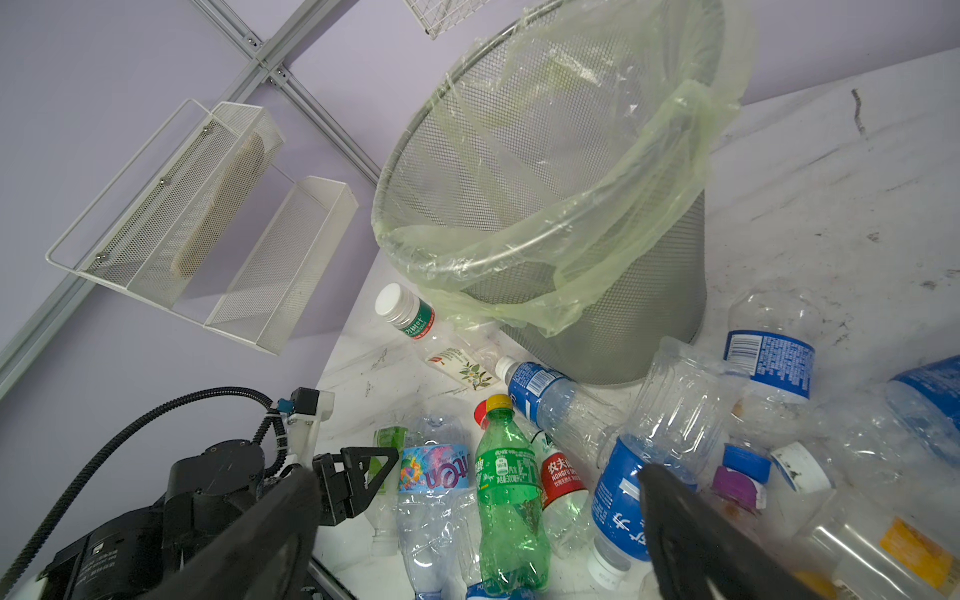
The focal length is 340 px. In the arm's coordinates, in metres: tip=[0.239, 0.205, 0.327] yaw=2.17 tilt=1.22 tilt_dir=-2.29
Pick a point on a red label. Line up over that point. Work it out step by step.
Red label: at (561, 480)
Going straight down, the gripper lands at: (674, 545)
Error right in the picture ~ -0.075 m
Error up in the picture ~ 0.049 m
Picture right, in the arm's axes = (cos(yaw), sin(yaw)) = (cos(2.17), sin(2.17)) = (-0.564, 0.826)
Picture up, in the arm's axes = (-sin(yaw), cos(yaw)) = (-0.826, -0.564)
Move = error right * picture right + error up * picture up = -0.075 * (-0.564, 0.826) + 0.049 * (-0.826, -0.564) = (0.002, -0.090) m
New position = tip + move = (0.239, 0.205) + (0.002, -0.090) = (0.241, 0.115) m
Distance to move = sqrt(0.002**2 + (-0.090)**2) = 0.090 m
Lined up before the move (within 0.02 m)? 0.090 >= 0.02, so no
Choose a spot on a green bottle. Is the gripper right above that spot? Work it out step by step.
Green bottle: at (515, 544)
Going straight down, the gripper lands at: (674, 545)
Error right in the picture ~ -0.109 m
Error up in the picture ~ 0.000 m
Picture right, in the arm's axes = (cos(yaw), sin(yaw)) = (cos(2.17), sin(2.17)) = (-0.564, 0.826)
Picture up, in the arm's axes = (-sin(yaw), cos(yaw)) = (-0.826, -0.564)
Move = error right * picture right + error up * picture up = -0.109 * (-0.564, 0.826) + 0.000 * (-0.826, -0.564) = (0.061, -0.090) m
New position = tip + move = (0.239, 0.205) + (0.061, -0.090) = (0.300, 0.115) m
Distance to move = sqrt(0.061**2 + (-0.090)**2) = 0.109 m
Lined up (within 0.02 m)? 0.109 >= 0.02, so no
